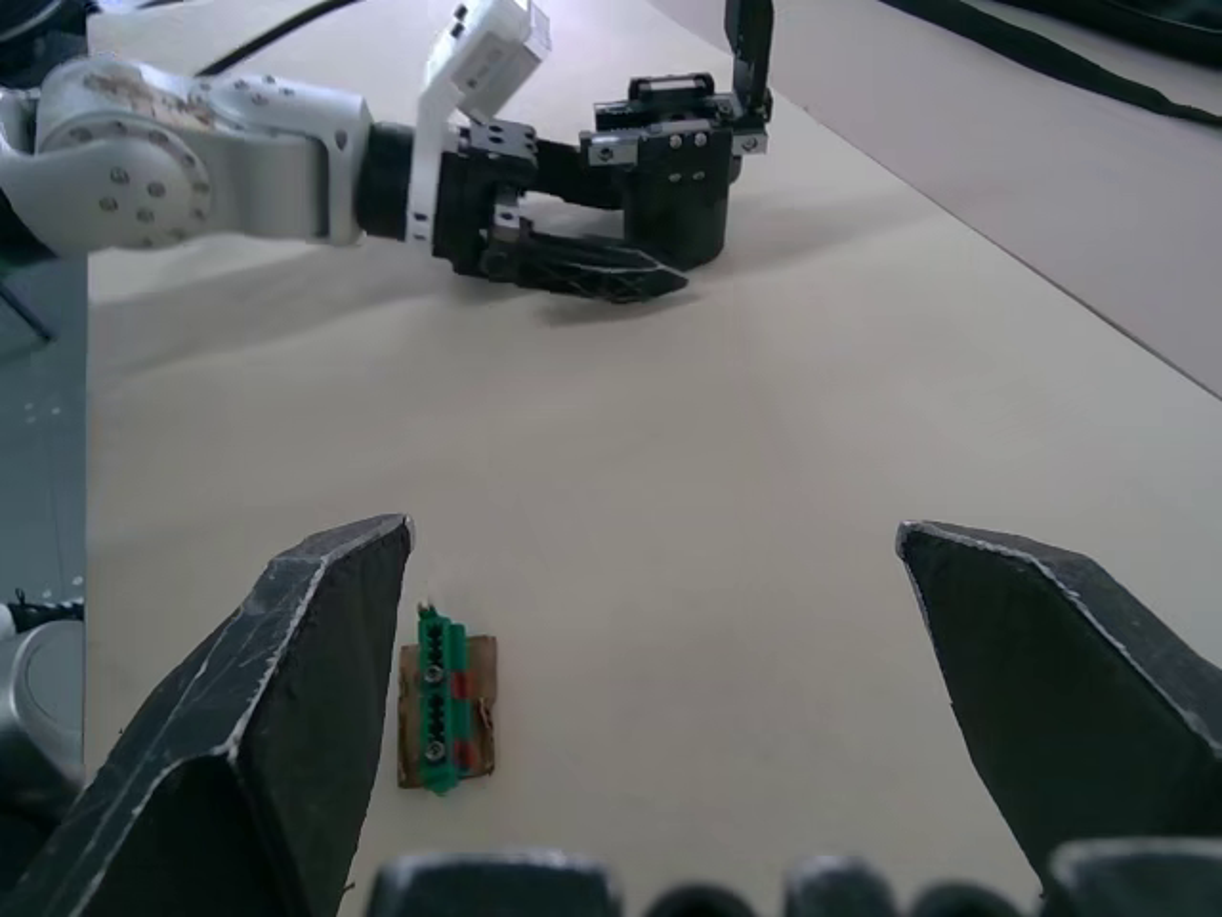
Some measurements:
### I need the width of the small green plastic terminal block at (447, 749). (in inches)
0.5

### Actual length of the small green plastic terminal block at (447, 749), please. (in inches)
1.8

